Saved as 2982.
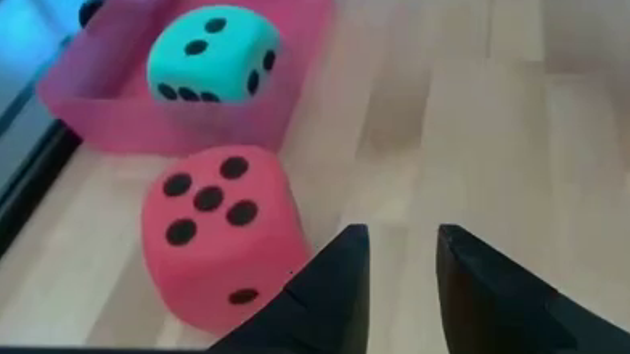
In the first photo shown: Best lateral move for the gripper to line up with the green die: left.
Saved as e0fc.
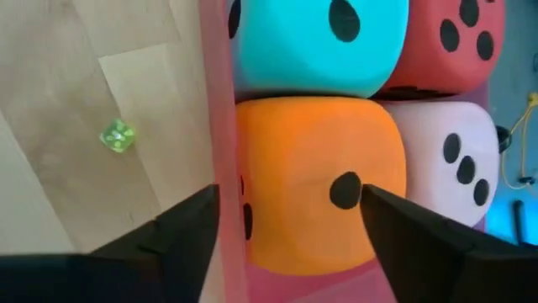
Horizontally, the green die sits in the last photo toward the left.
